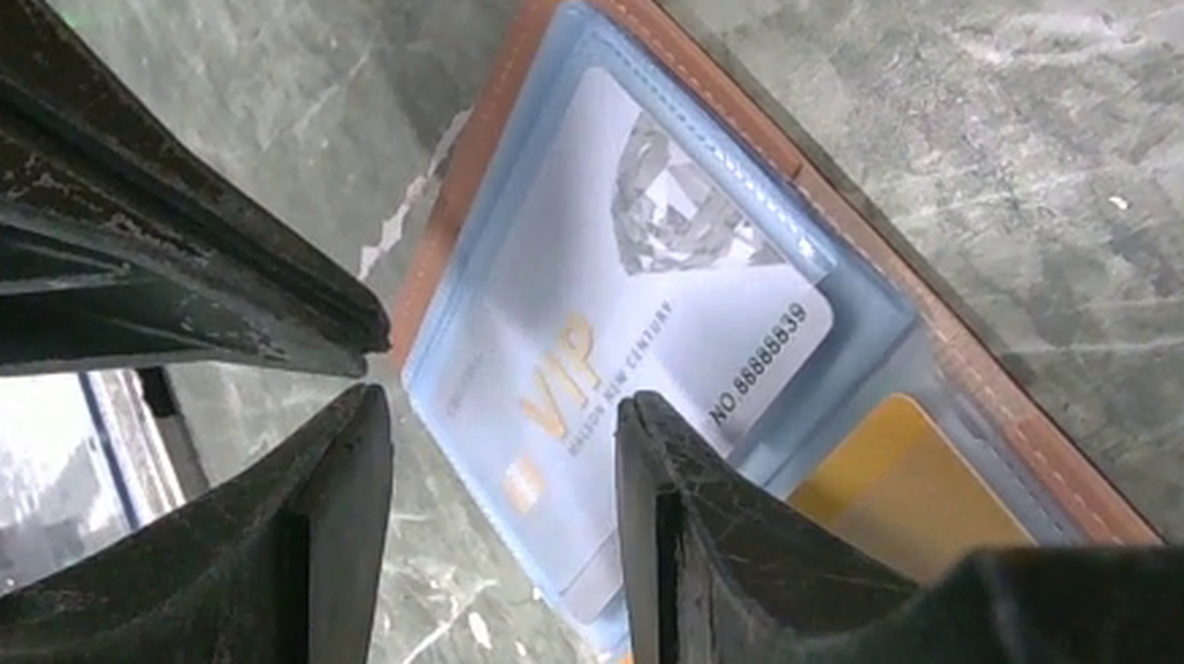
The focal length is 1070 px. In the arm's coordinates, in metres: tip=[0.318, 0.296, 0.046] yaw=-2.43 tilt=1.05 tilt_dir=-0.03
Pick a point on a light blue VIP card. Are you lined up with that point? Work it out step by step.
Light blue VIP card: pixel (635, 256)
Going straight down, the gripper lands at: (659, 359)
Error right in the picture ≈ -0.009 m
Error up in the picture ≈ 0.014 m
Picture right, in the arm's axes = (cos(yaw), sin(yaw)) = (cos(-2.43), sin(-2.43)) = (-0.757, -0.653)
Picture up, in the arm's axes = (-sin(yaw), cos(yaw)) = (0.653, -0.757)
Move = error right × picture right + error up × picture up = -0.009 × (-0.757, -0.653) + 0.014 × (0.653, -0.757) = (0.016, -0.005) m
Target = tip + move = (0.318, 0.296) + (0.016, -0.005) = (0.334, 0.291) m
Length of the move = √(0.016² + (-0.005)²) = 0.017 m
Lined up (within 0.02 m)? 0.017 < 0.02, so yes
